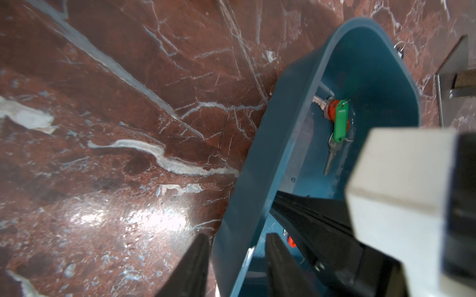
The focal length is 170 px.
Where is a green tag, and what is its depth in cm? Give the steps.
Pixel: (342, 106)
Edges: (339, 142), (343, 100)
Apparent size = sqrt((343 - 339)^2 + (142 - 100)^2) = 42 px
Actual size: about 4.9 cm
Depth = focal length * actual size / apparent size = 170 * 4.9 / 42 = 19.8 cm
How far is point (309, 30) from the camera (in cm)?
17.7
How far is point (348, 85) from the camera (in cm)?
18.4
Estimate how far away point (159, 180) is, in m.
0.133
